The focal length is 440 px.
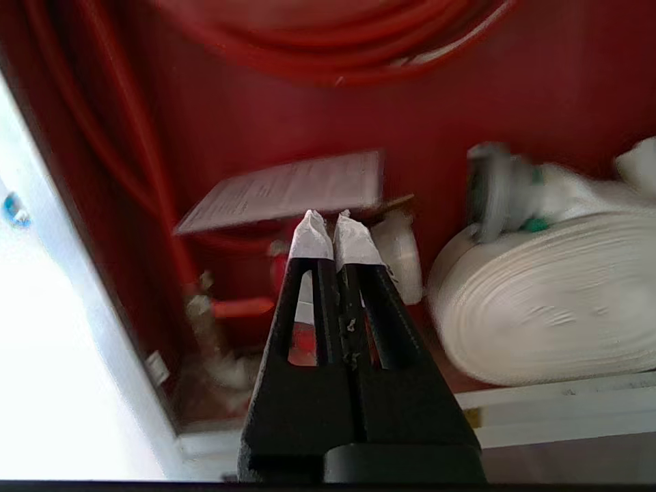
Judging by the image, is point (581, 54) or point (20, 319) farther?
point (20, 319)

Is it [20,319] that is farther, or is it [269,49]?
[20,319]

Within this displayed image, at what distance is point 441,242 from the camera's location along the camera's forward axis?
576mm

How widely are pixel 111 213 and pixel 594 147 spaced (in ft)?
1.849

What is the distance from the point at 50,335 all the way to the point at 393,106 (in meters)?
0.664

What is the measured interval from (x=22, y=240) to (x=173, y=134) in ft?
1.085

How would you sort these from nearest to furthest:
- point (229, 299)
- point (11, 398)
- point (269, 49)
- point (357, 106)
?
point (269, 49), point (357, 106), point (229, 299), point (11, 398)

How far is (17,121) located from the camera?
331 millimetres

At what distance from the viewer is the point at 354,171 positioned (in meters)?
0.451

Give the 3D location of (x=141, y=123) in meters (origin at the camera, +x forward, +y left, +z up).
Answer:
(0.443, 0.194, 0.128)

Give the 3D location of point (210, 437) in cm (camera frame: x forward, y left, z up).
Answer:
(51.8, 14.2, -23.2)

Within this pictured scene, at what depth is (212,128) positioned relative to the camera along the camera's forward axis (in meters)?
0.508

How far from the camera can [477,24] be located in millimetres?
414

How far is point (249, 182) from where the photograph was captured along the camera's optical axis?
1.637 ft

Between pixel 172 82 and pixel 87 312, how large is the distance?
266 mm

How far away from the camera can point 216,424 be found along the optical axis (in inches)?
20.99

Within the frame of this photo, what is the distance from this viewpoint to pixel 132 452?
33.39 inches

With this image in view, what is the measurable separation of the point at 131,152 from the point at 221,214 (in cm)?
17.7

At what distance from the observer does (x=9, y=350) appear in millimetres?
725

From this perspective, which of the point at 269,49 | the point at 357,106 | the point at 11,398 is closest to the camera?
the point at 269,49

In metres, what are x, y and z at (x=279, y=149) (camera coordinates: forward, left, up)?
(0.523, 0.058, 0.115)

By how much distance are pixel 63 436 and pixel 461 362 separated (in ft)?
2.590
